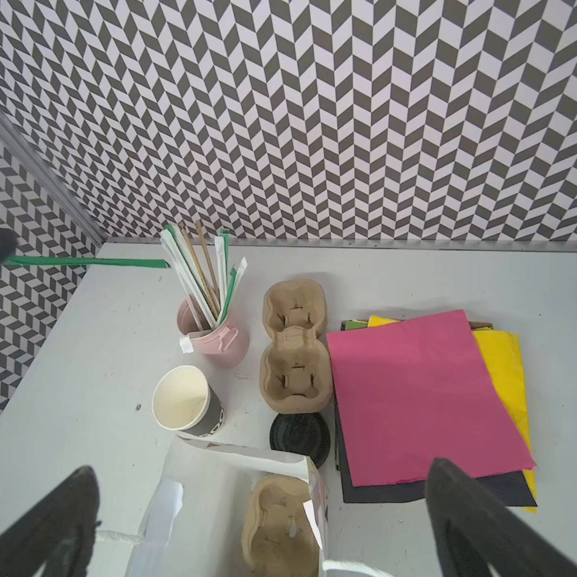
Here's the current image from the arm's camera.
Should a rope on the pink napkin at pixel (418, 401) be pulled leftwards to centre it in the frame? yes
Which side edge, left or right, could the pink napkin at pixel (418, 401) reach with the shorter sideways trip? right
